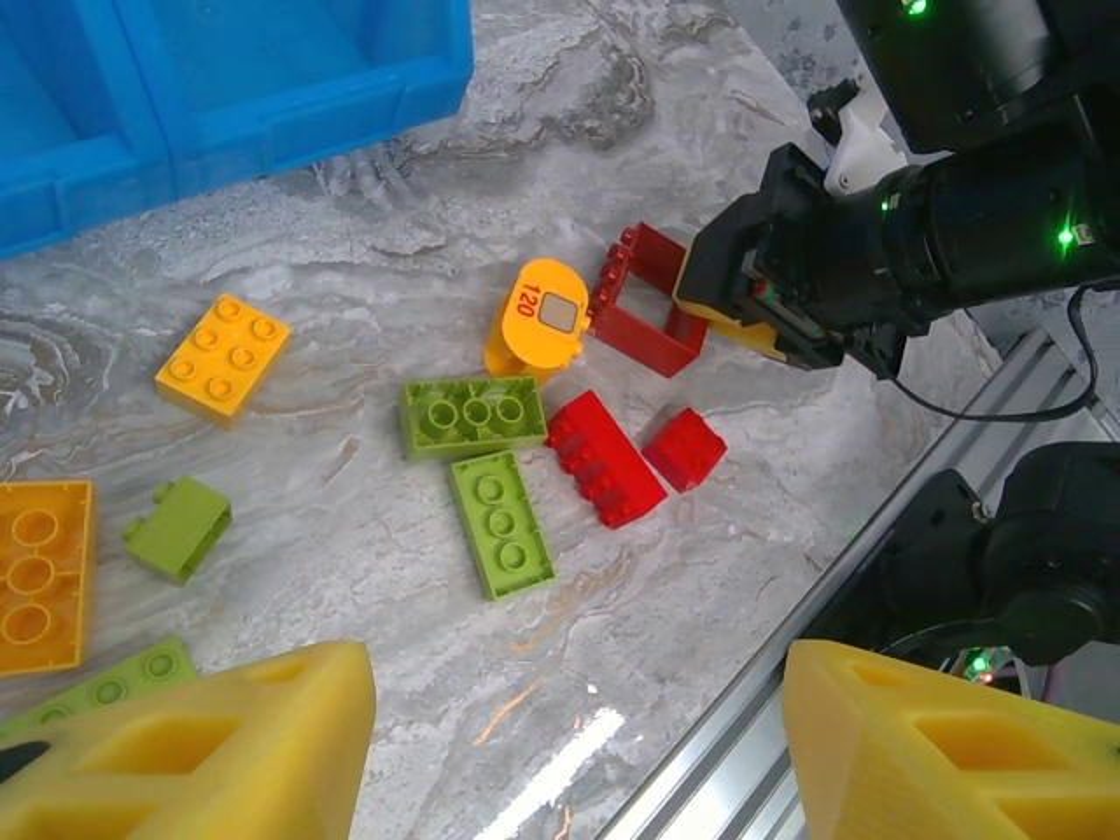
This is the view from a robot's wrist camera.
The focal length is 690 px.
(1) To help someone find the small lime block near (177,529), should I tell them to look left of the wide lime brick near (473,417) in the image?
Solution: yes
(2) Is the orange brick near (221,359) the wrong answer to 'which is more to the right in this image, the orange brick near (221,359) or the wide lime brick near (473,417)?'
Solution: yes
(3) If the small lime block near (177,529) and the narrow lime brick near (503,522) swapped places, on which side of the narrow lime brick near (503,522) would the small lime block near (177,529) then be in the image, left or right?
Solution: right
(4) In a horizontally flipped print of this photo, which half, right or left, should you tell a friend to check for the orange plate near (39,573)?
Solution: right
